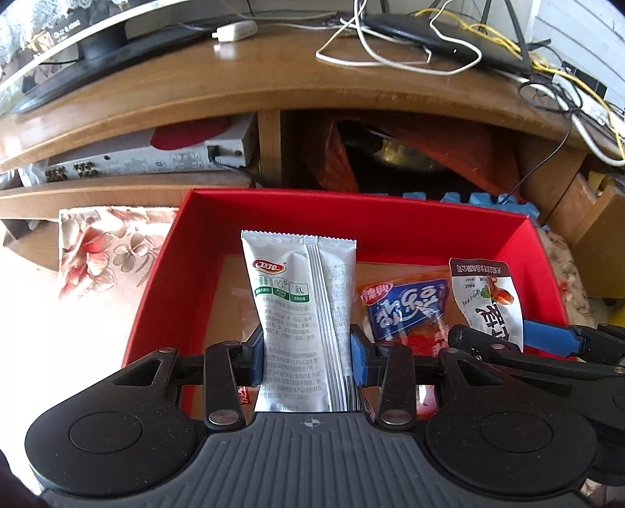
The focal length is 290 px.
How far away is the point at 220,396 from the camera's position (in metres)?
0.069

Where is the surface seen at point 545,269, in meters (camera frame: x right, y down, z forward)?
(0.176, 0.005, 0.169)

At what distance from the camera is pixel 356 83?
0.187 metres

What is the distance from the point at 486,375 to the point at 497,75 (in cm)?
36.7

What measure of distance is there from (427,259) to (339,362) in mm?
154

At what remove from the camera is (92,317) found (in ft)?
0.681

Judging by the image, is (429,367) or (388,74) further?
(388,74)

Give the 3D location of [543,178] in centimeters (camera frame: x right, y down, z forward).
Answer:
(36.5, -13.5, 33.9)

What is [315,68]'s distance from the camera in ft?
0.677

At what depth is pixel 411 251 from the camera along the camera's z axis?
23.6 cm

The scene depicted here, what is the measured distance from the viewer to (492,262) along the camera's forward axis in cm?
17.5

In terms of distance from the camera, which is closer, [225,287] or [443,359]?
[443,359]

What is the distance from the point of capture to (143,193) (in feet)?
0.791

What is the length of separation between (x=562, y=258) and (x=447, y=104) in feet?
0.729

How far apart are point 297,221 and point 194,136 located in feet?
0.474

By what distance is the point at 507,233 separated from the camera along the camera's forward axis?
21.1cm

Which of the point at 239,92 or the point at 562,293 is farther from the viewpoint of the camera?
the point at 562,293

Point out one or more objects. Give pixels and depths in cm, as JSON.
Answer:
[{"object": "wooden TV stand", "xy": [273, 86], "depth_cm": 18.0}, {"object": "red box", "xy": [351, 218], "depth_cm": 21.2}, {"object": "router", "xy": [416, 32], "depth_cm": 25.3}]
